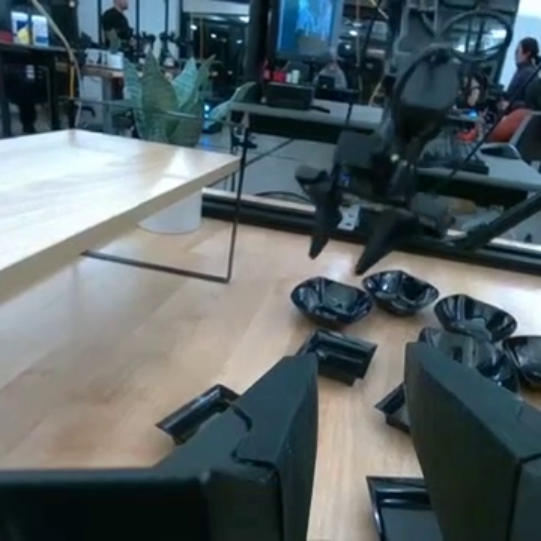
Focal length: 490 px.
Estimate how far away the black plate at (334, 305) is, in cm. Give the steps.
Real size ≈ 8.2 cm
Opposite edges: (291, 291), (366, 315)
Apparent size = √((366 − 291)² + (315 − 291)²) = 79 px
Depth = focal length × real size ÷ apparent size = 490 × 8.2 ÷ 79 = 50.9 cm
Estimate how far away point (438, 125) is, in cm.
45.8
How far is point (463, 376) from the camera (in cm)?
8.6
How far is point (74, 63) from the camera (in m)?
3.278
